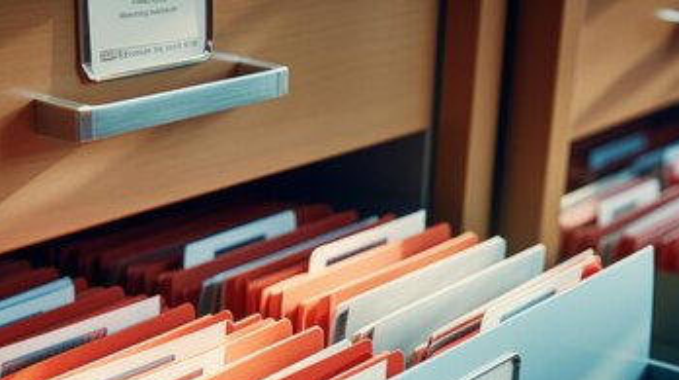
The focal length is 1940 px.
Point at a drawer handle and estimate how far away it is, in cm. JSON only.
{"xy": [160, 104], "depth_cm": 91.5}
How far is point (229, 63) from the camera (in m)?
0.98
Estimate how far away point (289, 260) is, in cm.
106.8
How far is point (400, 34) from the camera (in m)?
1.09
